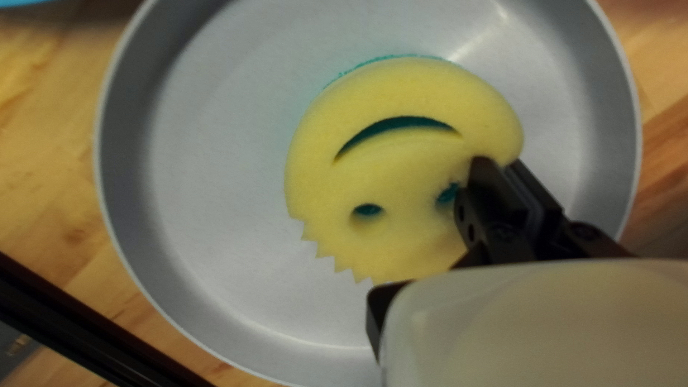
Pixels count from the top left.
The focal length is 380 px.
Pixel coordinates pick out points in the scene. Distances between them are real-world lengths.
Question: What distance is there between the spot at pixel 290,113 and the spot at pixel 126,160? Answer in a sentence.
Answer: It's about 7.9 cm.

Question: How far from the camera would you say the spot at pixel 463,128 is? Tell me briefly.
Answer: Approximately 14.0 cm.

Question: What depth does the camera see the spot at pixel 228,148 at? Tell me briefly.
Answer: Looks like 18.6 cm.

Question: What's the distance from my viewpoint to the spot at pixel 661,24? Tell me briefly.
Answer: Maybe 16.8 cm.

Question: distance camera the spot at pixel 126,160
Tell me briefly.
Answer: 17.7 cm or so.

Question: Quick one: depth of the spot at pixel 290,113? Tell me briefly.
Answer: Looks like 17.9 cm.

